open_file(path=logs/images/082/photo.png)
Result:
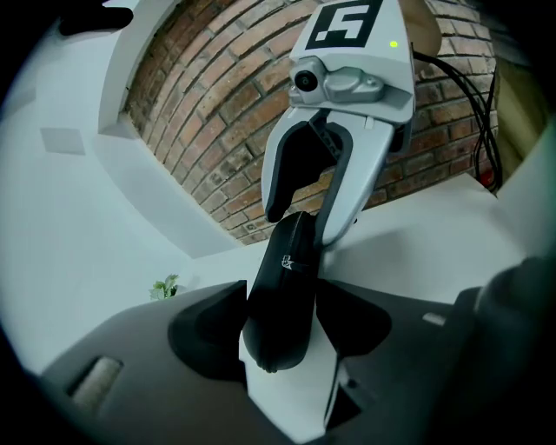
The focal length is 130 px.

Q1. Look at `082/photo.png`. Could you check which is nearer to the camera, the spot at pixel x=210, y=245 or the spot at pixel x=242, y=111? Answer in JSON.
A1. {"estimate": "spot at pixel x=242, y=111"}

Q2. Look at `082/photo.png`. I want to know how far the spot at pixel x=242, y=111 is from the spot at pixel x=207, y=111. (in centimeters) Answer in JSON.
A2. {"estimate_cm": 10.6}

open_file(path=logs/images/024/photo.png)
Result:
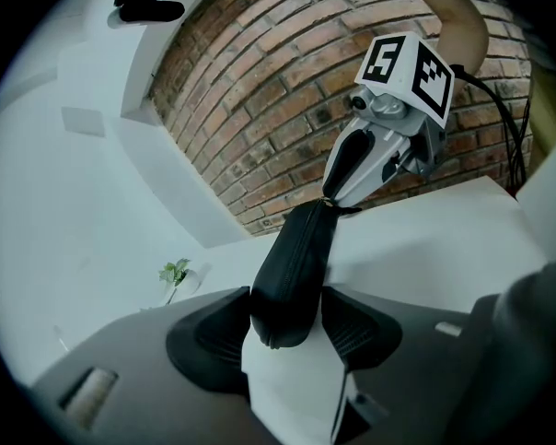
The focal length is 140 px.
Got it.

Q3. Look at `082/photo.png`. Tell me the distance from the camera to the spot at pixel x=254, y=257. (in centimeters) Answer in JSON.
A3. {"estimate_cm": 23.8}

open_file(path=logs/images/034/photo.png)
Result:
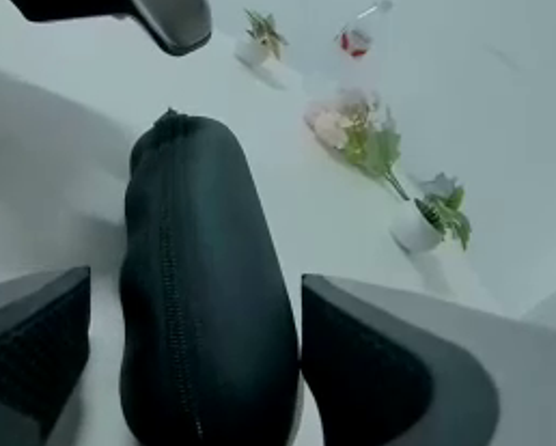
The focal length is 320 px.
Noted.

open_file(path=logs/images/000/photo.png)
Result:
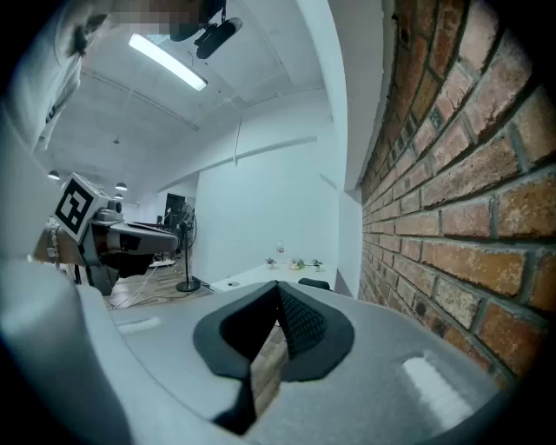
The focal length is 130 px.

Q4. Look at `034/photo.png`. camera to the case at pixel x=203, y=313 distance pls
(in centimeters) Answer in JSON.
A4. {"estimate_cm": 10.2}

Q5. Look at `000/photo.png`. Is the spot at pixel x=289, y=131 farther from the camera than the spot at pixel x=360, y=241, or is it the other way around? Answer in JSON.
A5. {"estimate": "spot at pixel x=289, y=131"}

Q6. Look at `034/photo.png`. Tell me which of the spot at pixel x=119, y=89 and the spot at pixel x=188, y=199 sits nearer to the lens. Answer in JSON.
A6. {"estimate": "spot at pixel x=188, y=199"}

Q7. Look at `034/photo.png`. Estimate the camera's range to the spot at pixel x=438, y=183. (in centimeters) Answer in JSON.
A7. {"estimate_cm": 37.5}

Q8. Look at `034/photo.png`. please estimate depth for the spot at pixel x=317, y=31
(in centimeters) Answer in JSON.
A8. {"estimate_cm": 91.6}

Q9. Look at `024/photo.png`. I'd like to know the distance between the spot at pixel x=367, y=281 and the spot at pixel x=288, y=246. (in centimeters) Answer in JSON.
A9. {"estimate_cm": 8.6}

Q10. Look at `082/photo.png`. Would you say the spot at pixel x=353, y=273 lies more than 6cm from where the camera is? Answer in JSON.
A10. {"estimate": true}

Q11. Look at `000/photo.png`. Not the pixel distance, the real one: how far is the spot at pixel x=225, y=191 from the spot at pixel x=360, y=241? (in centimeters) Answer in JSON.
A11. {"estimate_cm": 185.5}

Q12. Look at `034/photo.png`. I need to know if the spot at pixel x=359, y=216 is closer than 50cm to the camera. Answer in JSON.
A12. {"estimate": true}

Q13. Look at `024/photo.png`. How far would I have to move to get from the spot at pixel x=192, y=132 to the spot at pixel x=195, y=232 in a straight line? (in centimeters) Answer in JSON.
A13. {"estimate_cm": 38.3}

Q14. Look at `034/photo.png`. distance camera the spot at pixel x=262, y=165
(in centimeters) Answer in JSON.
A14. {"estimate_cm": 30.1}

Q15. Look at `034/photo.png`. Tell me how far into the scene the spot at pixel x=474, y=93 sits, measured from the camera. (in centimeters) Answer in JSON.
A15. {"estimate_cm": 62.1}

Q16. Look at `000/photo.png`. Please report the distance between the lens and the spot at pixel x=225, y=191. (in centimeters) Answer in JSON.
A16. {"estimate_cm": 188.9}

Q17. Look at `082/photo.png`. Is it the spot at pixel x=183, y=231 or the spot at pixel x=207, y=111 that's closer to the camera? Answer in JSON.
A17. {"estimate": "spot at pixel x=207, y=111"}

